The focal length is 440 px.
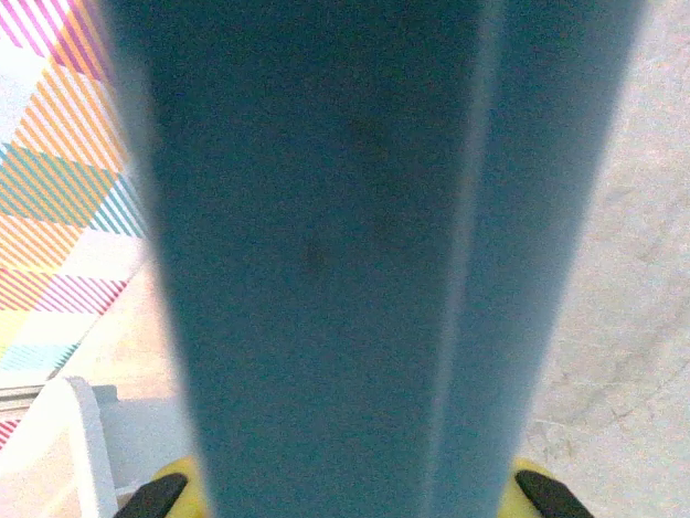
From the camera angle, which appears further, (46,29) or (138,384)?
(138,384)

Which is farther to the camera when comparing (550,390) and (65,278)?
(65,278)

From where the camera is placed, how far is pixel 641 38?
0.22 metres

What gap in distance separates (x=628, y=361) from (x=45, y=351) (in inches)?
28.28

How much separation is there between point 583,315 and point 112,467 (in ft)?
0.78

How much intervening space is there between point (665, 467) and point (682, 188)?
5.03 inches

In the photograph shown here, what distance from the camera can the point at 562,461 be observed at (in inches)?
8.64

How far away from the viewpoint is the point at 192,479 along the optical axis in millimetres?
61

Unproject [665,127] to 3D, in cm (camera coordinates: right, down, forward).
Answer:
(15.4, -6.3, 20.8)

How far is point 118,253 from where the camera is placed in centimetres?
50.7

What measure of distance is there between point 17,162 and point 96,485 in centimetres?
30.7

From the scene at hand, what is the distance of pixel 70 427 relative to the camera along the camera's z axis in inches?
7.64

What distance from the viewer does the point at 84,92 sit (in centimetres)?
33.4

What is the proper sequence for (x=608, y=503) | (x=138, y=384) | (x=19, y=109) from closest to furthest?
(x=608, y=503) → (x=19, y=109) → (x=138, y=384)

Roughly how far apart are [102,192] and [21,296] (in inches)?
7.80

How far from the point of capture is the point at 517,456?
0.23 metres

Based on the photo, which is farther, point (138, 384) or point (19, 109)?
point (138, 384)

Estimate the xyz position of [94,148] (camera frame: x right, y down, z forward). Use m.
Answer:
(-0.221, -0.097, 0.379)

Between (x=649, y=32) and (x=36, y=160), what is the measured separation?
443mm

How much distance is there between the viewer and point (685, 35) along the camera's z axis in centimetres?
20.8

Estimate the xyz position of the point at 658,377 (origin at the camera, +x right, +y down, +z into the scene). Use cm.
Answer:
(14.5, 5.5, 19.9)

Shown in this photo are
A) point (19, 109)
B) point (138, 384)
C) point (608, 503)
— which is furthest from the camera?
point (138, 384)

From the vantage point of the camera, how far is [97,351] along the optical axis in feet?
1.91
